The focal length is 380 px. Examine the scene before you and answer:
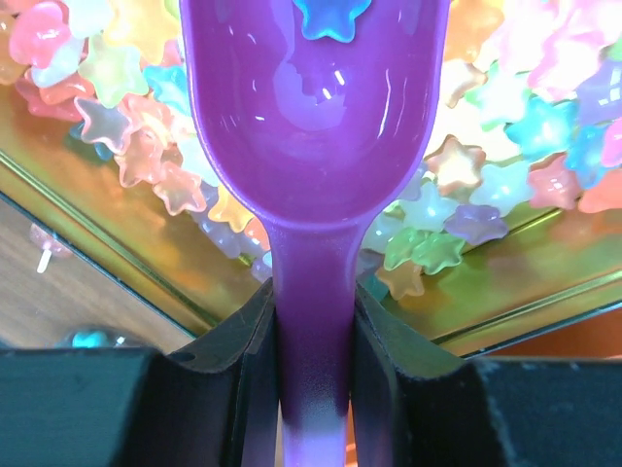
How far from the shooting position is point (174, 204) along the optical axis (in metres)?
0.148

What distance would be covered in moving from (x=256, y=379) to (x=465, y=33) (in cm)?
11.1

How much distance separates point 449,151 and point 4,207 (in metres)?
0.200

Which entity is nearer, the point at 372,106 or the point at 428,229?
the point at 372,106

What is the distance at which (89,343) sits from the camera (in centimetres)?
22.4

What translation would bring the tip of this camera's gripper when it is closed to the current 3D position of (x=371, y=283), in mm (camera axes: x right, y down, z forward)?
(24, 1, 17)

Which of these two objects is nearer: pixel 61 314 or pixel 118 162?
pixel 118 162

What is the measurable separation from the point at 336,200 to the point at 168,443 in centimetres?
7.0

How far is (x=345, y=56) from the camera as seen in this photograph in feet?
0.333

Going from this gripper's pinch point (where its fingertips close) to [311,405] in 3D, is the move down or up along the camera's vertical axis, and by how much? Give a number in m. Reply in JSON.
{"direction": "down", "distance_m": 0.031}

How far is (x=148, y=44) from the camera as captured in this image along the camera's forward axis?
11.7 cm

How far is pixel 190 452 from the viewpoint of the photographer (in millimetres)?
49

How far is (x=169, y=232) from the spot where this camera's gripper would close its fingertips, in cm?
6.3

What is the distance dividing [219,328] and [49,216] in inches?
2.86

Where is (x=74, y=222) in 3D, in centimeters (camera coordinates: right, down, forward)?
(-8.1, -0.6, 12.5)

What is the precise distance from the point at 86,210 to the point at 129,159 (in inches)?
0.92

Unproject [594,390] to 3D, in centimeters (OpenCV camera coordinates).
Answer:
(2.3, 1.3, 3.1)

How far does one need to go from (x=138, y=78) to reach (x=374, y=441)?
0.407ft

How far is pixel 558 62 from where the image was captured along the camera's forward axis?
11.4cm

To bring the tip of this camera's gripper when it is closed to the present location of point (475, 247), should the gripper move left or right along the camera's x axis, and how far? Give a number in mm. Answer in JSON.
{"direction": "right", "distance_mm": 66}

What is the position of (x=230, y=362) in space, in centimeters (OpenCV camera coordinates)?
(-1.6, 2.2, 6.9)

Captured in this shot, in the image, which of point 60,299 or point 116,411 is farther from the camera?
point 60,299

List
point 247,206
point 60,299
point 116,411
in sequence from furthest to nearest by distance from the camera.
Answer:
point 60,299, point 247,206, point 116,411

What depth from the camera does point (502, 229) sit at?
14.3cm

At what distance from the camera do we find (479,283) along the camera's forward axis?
0.493ft

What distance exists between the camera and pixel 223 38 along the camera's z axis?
0.094 metres

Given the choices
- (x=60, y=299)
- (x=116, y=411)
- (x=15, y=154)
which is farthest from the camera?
(x=60, y=299)
